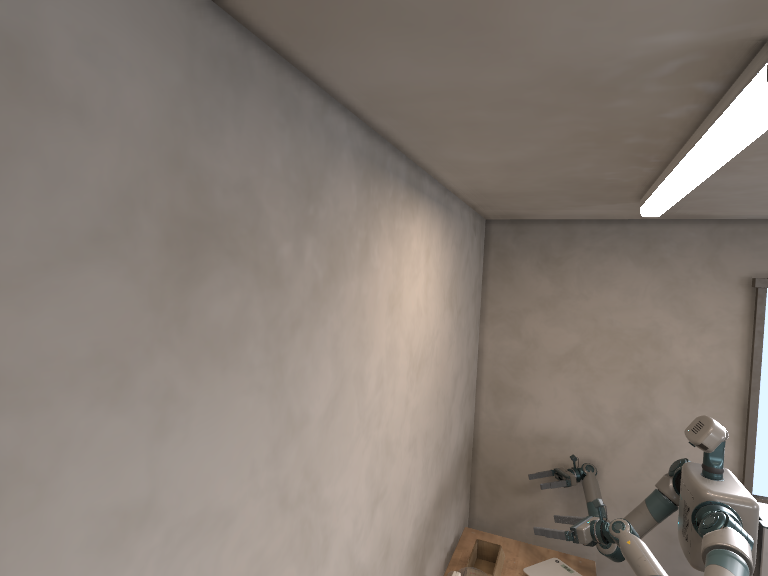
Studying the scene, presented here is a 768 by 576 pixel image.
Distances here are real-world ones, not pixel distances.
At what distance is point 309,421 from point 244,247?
1.224 feet

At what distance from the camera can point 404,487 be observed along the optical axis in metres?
1.392

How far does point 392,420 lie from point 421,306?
378 millimetres

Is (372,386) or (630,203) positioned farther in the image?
(630,203)

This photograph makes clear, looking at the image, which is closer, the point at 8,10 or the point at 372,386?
the point at 8,10

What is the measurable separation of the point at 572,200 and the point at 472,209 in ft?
1.521

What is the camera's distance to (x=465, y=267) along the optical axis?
2.013 metres

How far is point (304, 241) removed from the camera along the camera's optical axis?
31.34 inches

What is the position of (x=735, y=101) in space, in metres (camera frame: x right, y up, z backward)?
(0.556, 0.295, -0.707)

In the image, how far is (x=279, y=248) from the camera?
2.393 ft

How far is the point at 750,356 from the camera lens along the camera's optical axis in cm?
195.7

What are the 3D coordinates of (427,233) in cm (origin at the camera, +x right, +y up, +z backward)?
(14.2, 17.8, -146.2)

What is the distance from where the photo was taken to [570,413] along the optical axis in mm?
2238

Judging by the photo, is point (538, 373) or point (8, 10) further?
point (538, 373)

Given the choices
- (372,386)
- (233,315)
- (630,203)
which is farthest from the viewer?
(630,203)

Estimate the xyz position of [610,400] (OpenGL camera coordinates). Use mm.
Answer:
(1099, -546, -2169)

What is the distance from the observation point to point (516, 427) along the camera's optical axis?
7.672 ft

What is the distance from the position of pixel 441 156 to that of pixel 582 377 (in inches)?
59.83

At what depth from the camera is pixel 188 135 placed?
0.547 m

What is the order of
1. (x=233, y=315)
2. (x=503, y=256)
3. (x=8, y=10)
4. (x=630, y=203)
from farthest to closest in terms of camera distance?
(x=503, y=256) → (x=630, y=203) → (x=233, y=315) → (x=8, y=10)

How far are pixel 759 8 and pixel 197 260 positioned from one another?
744mm

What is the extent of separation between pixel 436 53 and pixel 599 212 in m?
1.591

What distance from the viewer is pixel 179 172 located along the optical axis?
538mm
